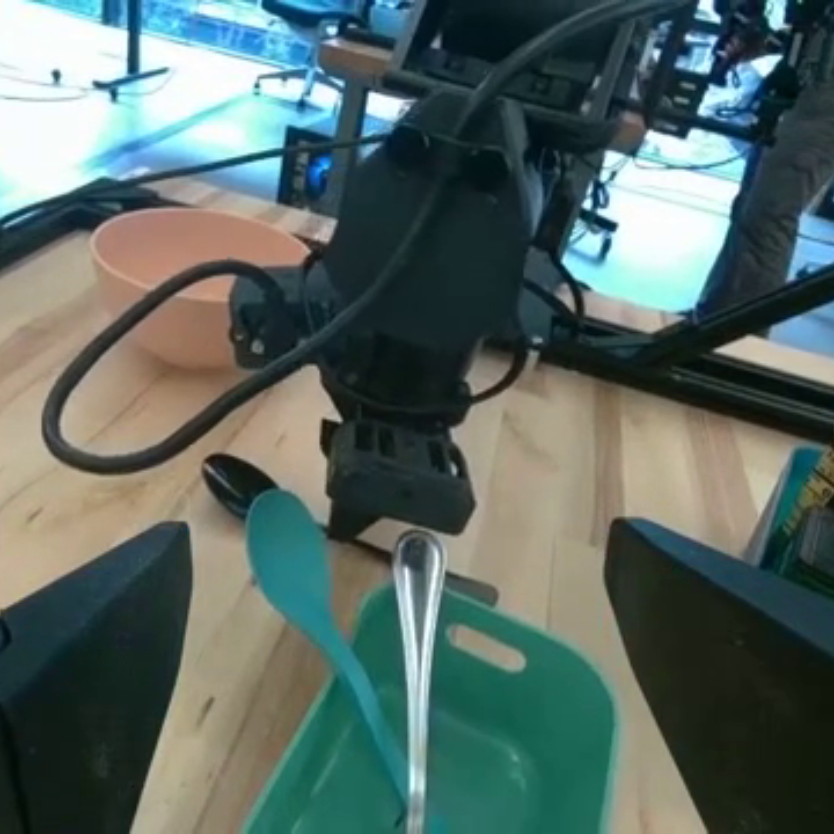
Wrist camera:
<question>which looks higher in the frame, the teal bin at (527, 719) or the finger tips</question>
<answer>The finger tips</answer>
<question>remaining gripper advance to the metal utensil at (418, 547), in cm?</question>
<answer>18.0 cm</answer>
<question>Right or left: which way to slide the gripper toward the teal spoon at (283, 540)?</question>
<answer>Left</answer>
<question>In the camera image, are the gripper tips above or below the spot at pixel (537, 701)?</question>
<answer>Above</answer>
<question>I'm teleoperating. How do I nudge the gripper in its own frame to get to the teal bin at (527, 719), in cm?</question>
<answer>Right: 6.4 cm, down: 16.2 cm, forward: 14.9 cm</answer>
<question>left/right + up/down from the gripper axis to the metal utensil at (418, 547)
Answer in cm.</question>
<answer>Right: 2.0 cm, down: 10.0 cm</answer>
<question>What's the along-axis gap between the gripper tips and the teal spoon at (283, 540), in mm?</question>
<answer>178 mm</answer>
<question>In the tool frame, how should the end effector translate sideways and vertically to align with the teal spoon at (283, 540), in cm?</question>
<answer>Left: 3.5 cm, down: 9.6 cm</answer>
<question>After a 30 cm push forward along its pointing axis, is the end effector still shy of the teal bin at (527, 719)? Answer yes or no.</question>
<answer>No</answer>
